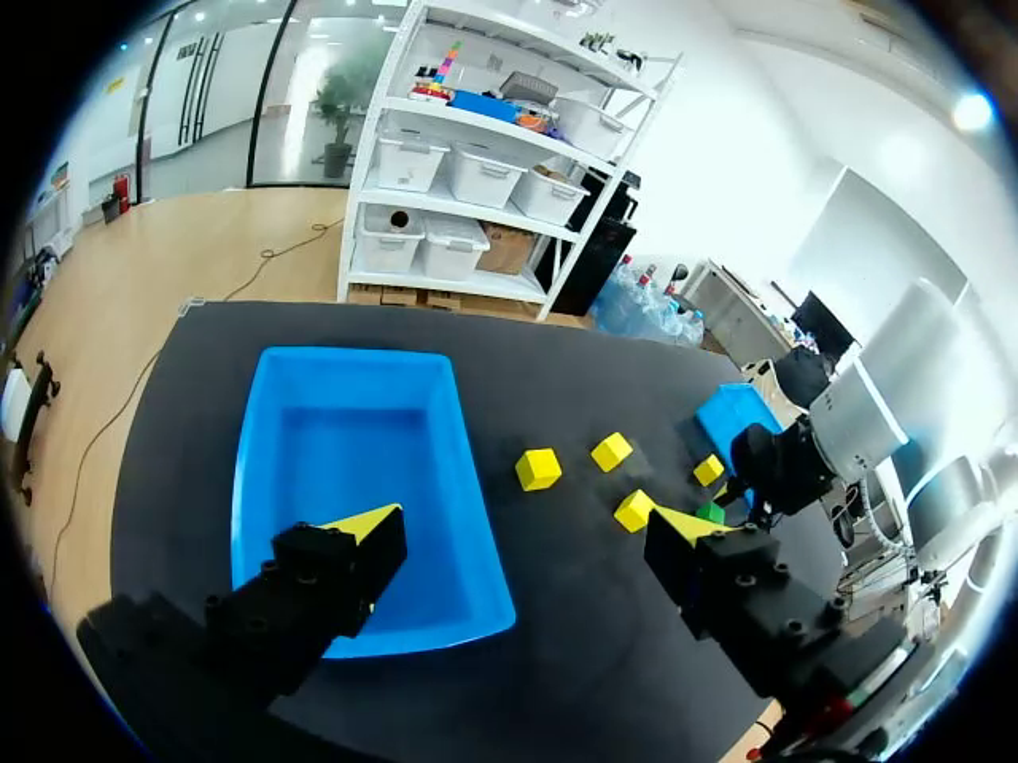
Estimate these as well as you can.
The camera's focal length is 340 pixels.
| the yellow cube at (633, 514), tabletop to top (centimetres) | 3.2 |
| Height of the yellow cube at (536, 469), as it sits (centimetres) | 2.9 |
